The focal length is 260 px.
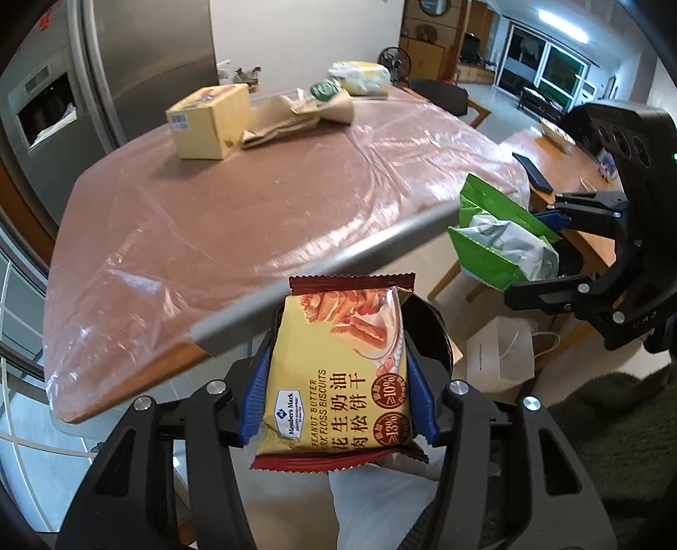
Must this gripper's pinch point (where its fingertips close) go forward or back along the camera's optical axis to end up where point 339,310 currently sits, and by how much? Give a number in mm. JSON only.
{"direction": "back", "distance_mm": 25}

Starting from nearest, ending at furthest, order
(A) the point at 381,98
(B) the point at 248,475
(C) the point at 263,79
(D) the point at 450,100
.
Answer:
(A) the point at 381,98 → (B) the point at 248,475 → (D) the point at 450,100 → (C) the point at 263,79

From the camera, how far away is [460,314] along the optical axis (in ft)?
3.62

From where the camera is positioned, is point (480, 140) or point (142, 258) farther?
point (480, 140)

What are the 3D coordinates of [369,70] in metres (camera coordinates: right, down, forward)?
(0.065, -0.393, 0.379)

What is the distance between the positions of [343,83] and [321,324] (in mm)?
471

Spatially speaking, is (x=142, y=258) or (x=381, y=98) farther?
(x=381, y=98)

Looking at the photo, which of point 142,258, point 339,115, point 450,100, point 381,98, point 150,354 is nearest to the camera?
point 150,354

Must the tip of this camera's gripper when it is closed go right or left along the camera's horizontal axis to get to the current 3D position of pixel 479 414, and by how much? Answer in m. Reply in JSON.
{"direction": "right", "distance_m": 0.043}

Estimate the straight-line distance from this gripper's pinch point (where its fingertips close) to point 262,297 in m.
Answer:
0.06

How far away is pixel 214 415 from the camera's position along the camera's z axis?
62 mm

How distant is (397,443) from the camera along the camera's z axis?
8.0 cm

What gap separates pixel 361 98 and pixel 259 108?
216 mm

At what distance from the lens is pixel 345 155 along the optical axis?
0.912 ft

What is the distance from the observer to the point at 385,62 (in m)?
1.70

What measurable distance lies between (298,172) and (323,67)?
2133 millimetres

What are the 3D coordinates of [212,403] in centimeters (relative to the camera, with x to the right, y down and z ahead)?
(-3.7, 3.9, 6.6)

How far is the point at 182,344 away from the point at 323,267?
0.371ft

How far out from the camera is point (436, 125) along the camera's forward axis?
0.35 metres

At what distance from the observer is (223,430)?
0.06 metres

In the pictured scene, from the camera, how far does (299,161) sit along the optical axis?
0.27m

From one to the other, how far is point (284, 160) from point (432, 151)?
0.19 meters

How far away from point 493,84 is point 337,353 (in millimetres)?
6819

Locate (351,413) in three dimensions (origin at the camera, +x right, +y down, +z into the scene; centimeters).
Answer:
(0.6, 4.9, 8.5)

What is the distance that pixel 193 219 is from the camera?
216 millimetres

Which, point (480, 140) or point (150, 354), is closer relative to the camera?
point (150, 354)

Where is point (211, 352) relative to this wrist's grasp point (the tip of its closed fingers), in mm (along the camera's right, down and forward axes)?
(-83, 16, 25)
